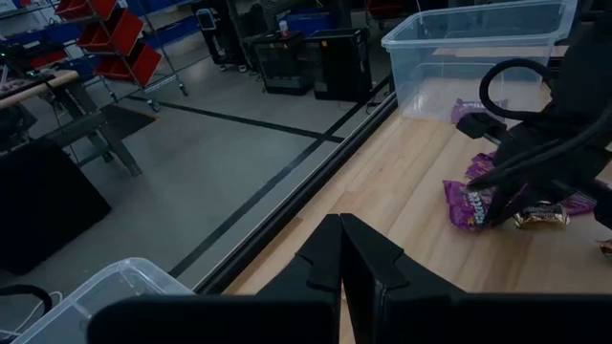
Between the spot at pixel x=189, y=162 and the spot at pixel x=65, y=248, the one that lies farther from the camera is the spot at pixel x=189, y=162.
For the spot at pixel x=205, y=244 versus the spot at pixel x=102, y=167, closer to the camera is the spot at pixel x=205, y=244.
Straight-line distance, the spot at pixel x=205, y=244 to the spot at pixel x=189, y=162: 0.95 m.
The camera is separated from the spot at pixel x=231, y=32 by 3.64 m.
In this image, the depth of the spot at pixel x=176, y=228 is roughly 1.82 m.
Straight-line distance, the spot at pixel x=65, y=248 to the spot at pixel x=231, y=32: 2.82 m.
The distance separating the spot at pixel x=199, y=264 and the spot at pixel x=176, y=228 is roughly 0.37 m.
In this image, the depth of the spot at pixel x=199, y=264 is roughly 1.56 m.
